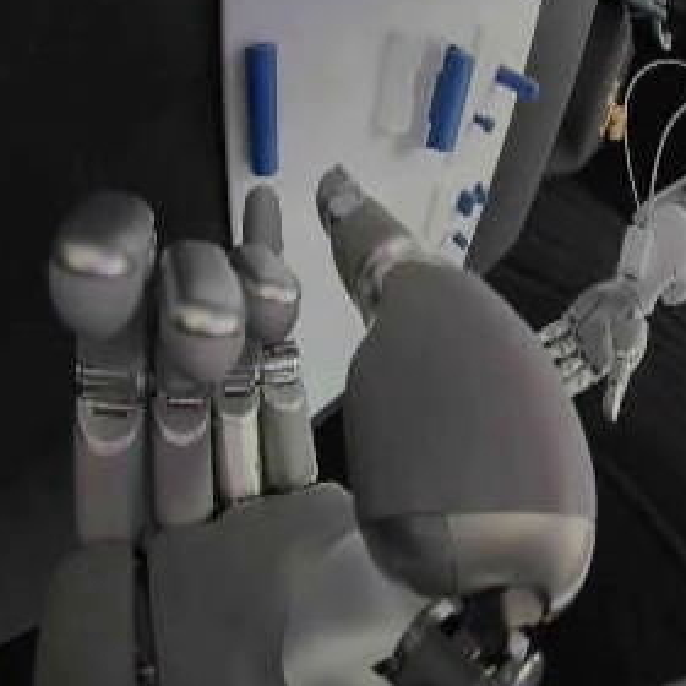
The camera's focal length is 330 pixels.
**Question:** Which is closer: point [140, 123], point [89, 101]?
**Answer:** Looks like point [89, 101].

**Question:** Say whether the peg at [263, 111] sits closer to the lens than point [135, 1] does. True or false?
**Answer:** false

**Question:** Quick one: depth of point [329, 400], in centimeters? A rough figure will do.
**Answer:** Maybe 39 cm.

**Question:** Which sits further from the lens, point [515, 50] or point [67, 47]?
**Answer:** That's point [515, 50].

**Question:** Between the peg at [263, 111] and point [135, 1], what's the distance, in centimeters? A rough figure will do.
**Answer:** Around 7 cm, point to point.

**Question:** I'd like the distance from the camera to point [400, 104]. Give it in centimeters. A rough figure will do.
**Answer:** That's 20 cm.

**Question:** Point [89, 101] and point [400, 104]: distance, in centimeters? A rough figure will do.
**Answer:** Close to 19 cm.

